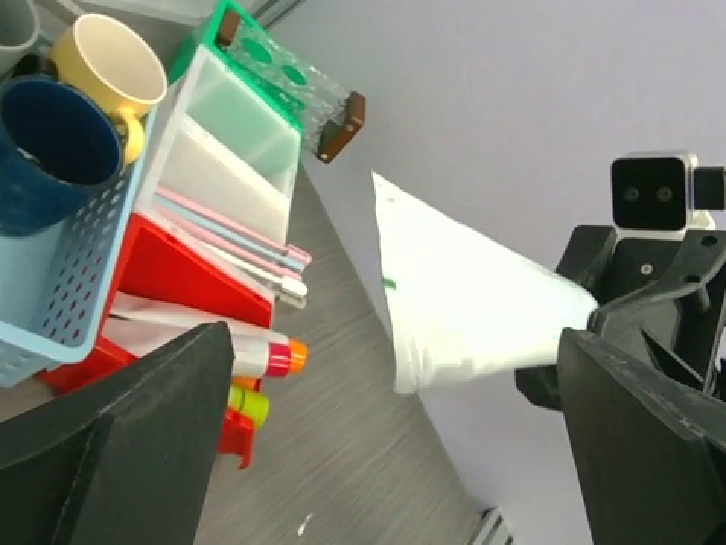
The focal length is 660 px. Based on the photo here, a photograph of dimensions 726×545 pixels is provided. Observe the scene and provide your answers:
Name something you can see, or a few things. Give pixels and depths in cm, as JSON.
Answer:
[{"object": "red bin", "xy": [175, 265], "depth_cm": 51.9}]

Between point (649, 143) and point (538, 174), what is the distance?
5.03 inches

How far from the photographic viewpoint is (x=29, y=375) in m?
0.459

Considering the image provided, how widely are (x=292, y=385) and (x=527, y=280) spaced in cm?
49.9

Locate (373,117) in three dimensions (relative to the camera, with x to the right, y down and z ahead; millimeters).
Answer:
(16, -201, 852)

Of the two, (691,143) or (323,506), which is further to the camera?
(691,143)

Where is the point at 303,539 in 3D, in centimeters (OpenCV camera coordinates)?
(-5.1, 23.6, 58.8)

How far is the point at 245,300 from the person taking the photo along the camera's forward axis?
55.0 cm

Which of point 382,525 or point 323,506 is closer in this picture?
point 323,506

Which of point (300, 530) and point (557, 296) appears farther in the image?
point (300, 530)

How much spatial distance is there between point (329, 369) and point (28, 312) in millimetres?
328

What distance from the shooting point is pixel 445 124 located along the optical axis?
81.0 centimetres

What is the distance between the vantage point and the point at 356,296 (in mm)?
838

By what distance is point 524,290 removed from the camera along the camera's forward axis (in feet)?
0.621

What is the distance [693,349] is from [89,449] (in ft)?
0.889

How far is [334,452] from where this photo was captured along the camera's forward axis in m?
0.669

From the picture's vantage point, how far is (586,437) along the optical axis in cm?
12.6

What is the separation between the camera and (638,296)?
261 mm
